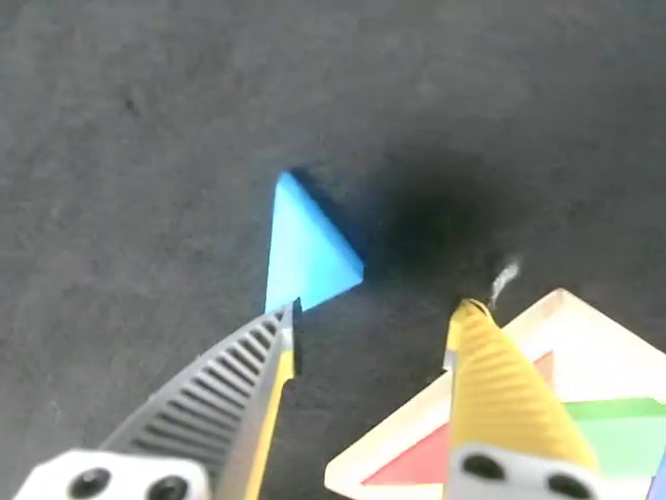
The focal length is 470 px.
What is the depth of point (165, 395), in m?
0.090
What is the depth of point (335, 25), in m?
0.097
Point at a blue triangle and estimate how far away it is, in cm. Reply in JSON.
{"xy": [315, 266], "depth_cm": 12.9}
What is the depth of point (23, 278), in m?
0.147
